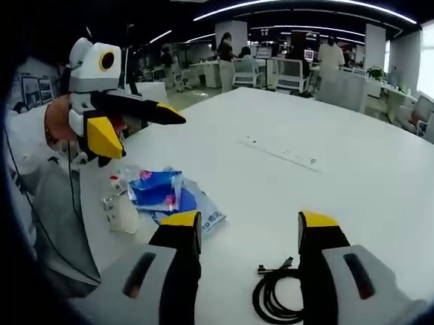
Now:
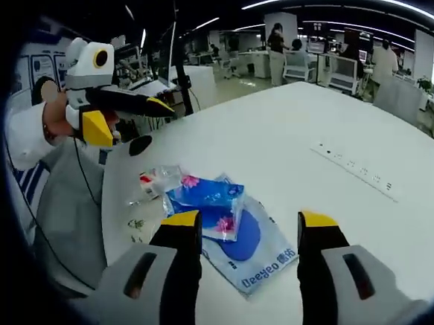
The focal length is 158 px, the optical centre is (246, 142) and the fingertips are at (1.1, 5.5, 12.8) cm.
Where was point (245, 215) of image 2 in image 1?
[184, 192]
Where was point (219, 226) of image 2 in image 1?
[167, 201]
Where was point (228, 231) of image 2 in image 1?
[173, 204]
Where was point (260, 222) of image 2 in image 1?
[196, 196]
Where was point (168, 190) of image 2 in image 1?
[130, 181]
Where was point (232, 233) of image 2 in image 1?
[175, 205]
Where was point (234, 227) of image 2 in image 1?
[175, 200]
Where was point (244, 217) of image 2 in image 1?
[183, 193]
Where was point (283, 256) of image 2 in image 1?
[212, 216]
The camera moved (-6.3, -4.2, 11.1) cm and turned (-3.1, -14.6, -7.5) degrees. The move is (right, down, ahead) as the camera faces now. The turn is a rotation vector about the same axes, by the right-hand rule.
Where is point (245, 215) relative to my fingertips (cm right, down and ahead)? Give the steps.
In image 1: (184, 192)
Lens distortion: small
With the camera's turn undone = (184, 192) rotated by (3.1, 14.6, 7.5) degrees = (223, 174)
Parallax in y = 174 - 215 = -41 px
Pixels from centre = 174 - 142 = 32 px
Depth = (focal length * move down - pixels from centre * move ahead) / parallax = (158 * (-4.2) - 32 * 11.1) / (-41) = (-663.6 - 355.2) / (-41) = -1018.8 / (-41) = 24.8 cm
Right of the camera ≈ -0.2 cm
Down from the camera ≈ 12.4 cm
Offset = (right, down, depth) - fingertips = (-0.2, 12.4, 24.8) - (1.1, 5.5, 12.8) = (-1.3, 6.9, 12.0) cm
If I closed now, would that point be between the fingertips? no
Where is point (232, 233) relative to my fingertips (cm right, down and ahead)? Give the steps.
In image 1: (175, 205)
Lens distortion: too large to triangulate
Estimated depth ≈ 21.4 cm
Right of the camera ≈ -2.1 cm
Down from the camera ≈ 14.2 cm
Offset = (right, down, depth) - fingertips = (-2.1, 14.2, 21.4) - (1.1, 5.5, 12.8) = (-3.2, 8.7, 8.6) cm
If I closed now, would that point be between the fingertips? no
